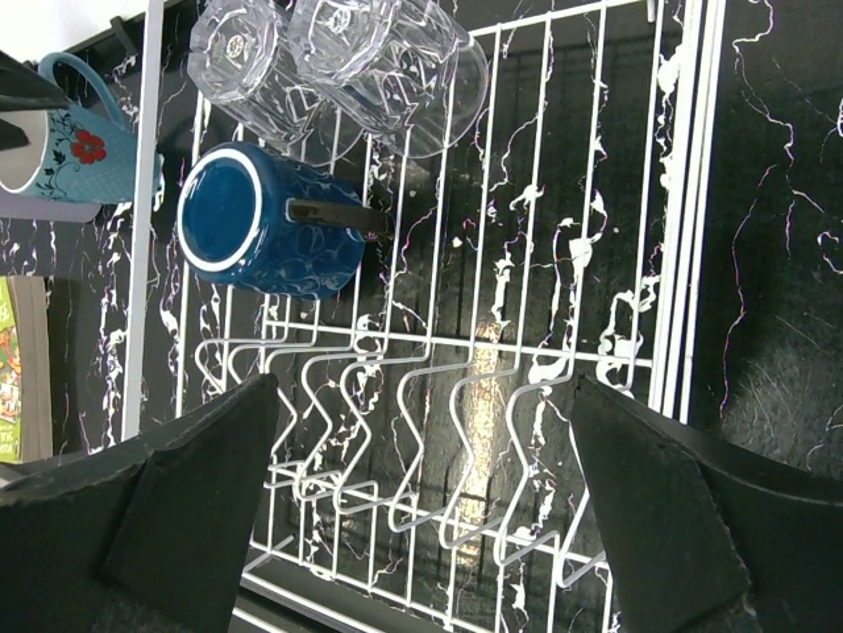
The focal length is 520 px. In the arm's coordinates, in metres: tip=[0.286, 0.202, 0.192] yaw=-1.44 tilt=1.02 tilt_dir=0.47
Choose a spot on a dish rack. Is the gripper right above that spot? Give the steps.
Dish rack: at (685, 264)
Going straight down, the gripper lands at: (566, 369)
Gap right in the image ≈ 0.065 m
Gap up in the image ≈ 0.057 m
Image right, in the arm's axes = (cos(yaw), sin(yaw)) = (cos(-1.44), sin(-1.44)) = (0.130, -0.991)
Image up, in the arm's axes = (-sin(yaw), cos(yaw)) = (0.991, 0.130)
Move = gap right · image right + gap up · image up = 0.065 · (0.130, -0.991) + 0.057 · (0.991, 0.130) = (0.065, -0.057) m
New position = tip + move = (0.286, 0.202) + (0.065, -0.057) = (0.351, 0.145) m
Length of the move = √(0.065² + (-0.057)²) = 0.086 m
Lined up (within 0.02 m)? 0.086 ≥ 0.02, so no
